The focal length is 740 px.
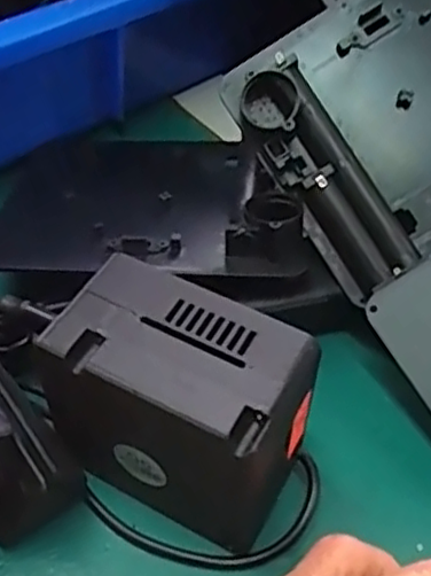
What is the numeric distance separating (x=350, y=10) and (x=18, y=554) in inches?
9.39

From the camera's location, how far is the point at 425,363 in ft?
0.901

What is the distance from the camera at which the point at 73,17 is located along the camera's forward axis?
0.324 m

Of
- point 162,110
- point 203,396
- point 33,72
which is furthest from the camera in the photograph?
point 162,110

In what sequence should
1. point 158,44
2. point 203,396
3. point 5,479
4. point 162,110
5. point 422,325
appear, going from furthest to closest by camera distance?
point 162,110 > point 158,44 > point 422,325 > point 5,479 > point 203,396

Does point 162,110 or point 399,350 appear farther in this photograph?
point 162,110

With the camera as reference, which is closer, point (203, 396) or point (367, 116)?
point (203, 396)

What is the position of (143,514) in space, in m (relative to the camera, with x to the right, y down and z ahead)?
(-0.025, 0.078, 0.256)

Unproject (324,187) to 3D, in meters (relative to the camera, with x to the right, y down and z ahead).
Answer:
(0.042, -0.038, 0.286)

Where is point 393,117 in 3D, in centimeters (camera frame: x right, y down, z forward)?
(7.1, -6.8, 30.0)

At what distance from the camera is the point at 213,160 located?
0.348 meters

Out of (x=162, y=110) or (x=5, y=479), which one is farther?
(x=162, y=110)

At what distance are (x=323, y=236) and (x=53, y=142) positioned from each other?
152mm

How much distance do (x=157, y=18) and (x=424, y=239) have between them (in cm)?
17.1

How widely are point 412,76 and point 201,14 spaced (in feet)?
0.441

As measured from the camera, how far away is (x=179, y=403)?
20.4cm

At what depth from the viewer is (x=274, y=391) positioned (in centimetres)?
20.8

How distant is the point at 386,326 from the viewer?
27.8 centimetres

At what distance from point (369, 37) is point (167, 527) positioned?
0.664 feet

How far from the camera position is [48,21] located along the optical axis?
1.043 feet

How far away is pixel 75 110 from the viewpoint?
1.188 feet

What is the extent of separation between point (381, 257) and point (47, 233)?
0.442ft

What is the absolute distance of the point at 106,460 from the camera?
27.0 centimetres
